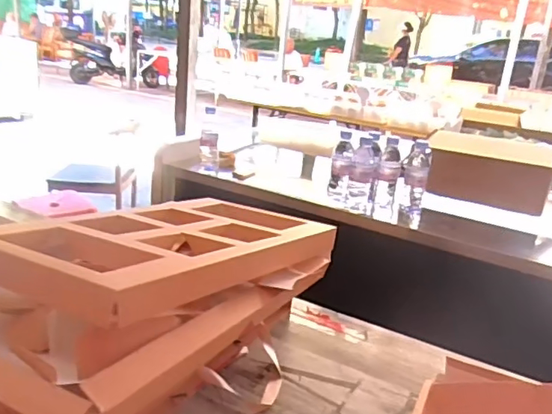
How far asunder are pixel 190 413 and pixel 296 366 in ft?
0.629

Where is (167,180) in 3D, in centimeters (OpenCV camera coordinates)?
(-32.8, -8.0, 162.3)

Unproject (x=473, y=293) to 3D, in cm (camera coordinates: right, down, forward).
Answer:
(46.1, 20.1, 124.9)

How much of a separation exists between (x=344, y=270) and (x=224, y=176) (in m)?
0.489

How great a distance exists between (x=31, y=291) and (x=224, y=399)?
1.085 ft

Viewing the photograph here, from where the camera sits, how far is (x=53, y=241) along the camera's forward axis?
63.4cm

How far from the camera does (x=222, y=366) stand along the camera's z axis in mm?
838

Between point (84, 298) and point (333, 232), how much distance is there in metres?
0.462

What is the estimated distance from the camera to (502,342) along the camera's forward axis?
1221mm

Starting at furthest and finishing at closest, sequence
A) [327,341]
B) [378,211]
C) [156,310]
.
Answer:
[378,211] > [327,341] > [156,310]

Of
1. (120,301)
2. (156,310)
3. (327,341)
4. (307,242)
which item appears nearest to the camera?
(120,301)

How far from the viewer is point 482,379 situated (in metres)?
0.715

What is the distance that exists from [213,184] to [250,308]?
1000 mm

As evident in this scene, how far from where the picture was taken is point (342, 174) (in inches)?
53.82

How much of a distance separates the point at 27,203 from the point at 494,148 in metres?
1.940

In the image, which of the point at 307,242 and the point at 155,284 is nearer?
the point at 155,284

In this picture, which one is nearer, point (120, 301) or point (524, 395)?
point (120, 301)

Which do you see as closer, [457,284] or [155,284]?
[155,284]

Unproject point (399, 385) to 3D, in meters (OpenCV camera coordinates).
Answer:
(0.188, 0.271, 0.813)

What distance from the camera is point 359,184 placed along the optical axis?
4.422 ft

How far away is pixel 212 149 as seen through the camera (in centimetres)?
155.6

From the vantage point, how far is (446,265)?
1.276m

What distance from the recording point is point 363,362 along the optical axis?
86.3cm
